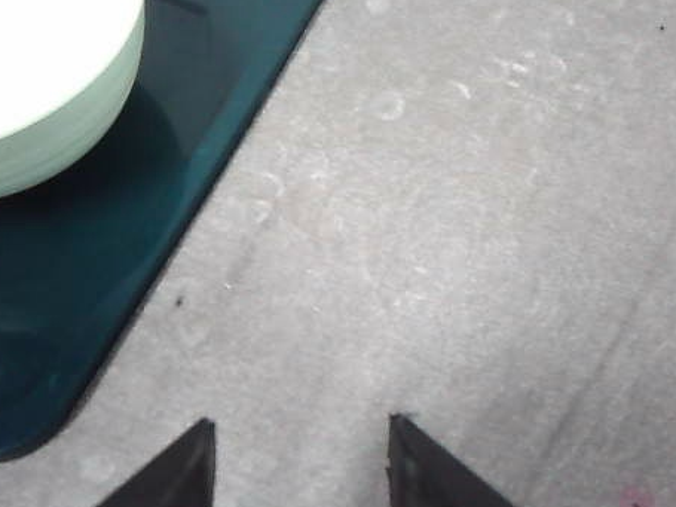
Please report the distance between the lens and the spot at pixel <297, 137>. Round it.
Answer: Approximately 11 inches.
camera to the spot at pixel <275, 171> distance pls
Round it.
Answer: Approximately 10 inches.
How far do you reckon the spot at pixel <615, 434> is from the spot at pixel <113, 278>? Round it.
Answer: Approximately 7 inches.
